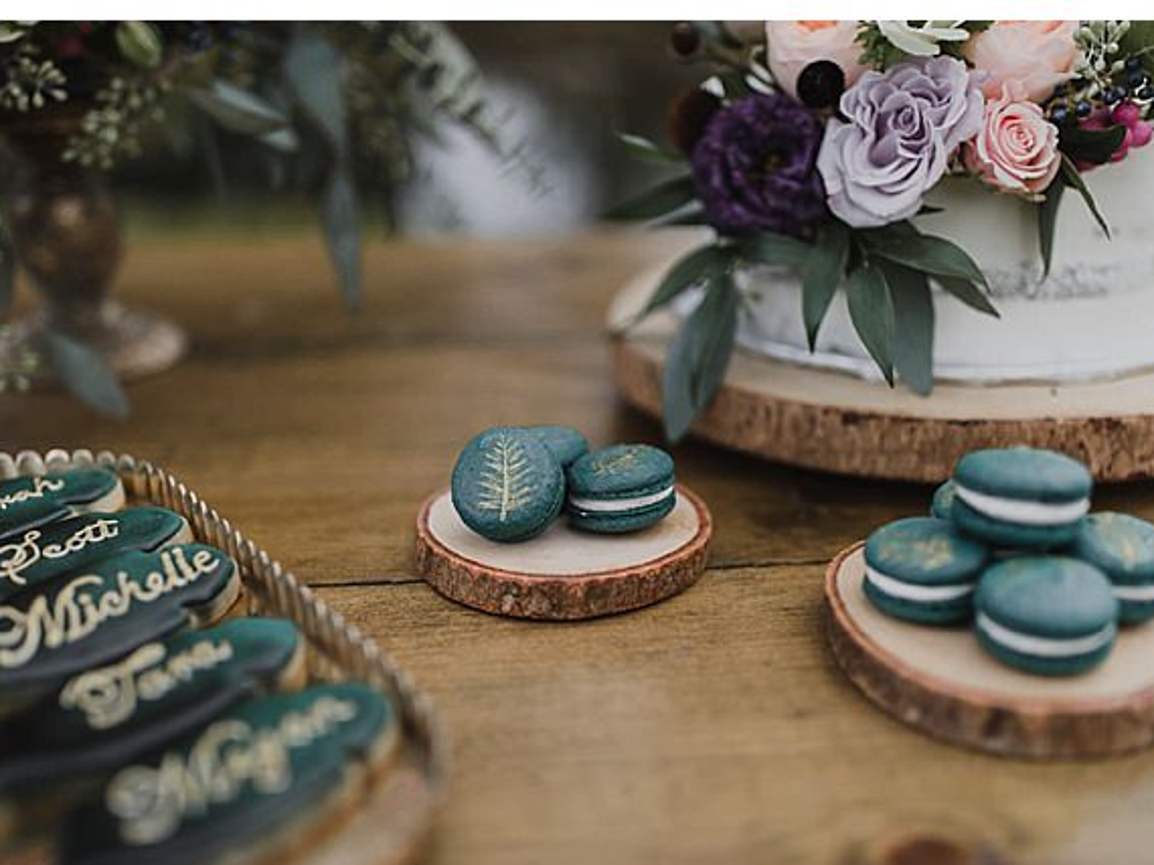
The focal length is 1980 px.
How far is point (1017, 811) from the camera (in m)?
0.681
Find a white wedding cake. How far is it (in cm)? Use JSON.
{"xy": [1037, 310], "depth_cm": 86.9}
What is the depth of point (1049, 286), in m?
0.863
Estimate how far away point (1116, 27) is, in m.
0.814
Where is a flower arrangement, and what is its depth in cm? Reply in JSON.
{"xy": [112, 118], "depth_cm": 92.3}
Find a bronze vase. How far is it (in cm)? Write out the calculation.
Position in the image: (69, 254)
Edge pixels: (23, 118), (122, 377)
Apparent span = √((122 − 23)² + (377 − 118)²) = 277 px
Actual span ≈ 14.3 cm
Depth = focal length × actual span ÷ apparent span = 1980 × 14.3 ÷ 277 = 102.2 cm
